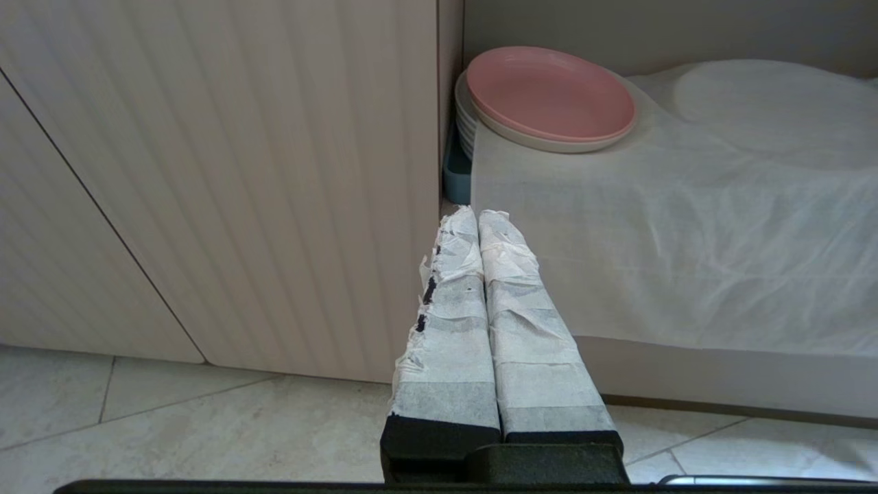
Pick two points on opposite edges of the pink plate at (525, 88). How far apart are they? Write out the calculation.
True span: about 19.5 cm
Endpoints: (466, 74), (634, 115)
Span in pixels = sqrt((634 - 466)^2 + (115 - 74)^2) = 173 px
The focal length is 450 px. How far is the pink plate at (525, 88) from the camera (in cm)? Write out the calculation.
Distance from the camera = focal length * true span / span in pixels = 450 * 19.5 / 173 = 50.7 cm
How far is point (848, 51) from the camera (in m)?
0.651
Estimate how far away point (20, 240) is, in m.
0.583
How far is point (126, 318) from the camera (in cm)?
69.6
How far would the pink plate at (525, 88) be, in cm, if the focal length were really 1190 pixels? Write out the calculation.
Distance from the camera = focal length * true span / span in pixels = 1190 * 19.5 / 173 = 134.1 cm
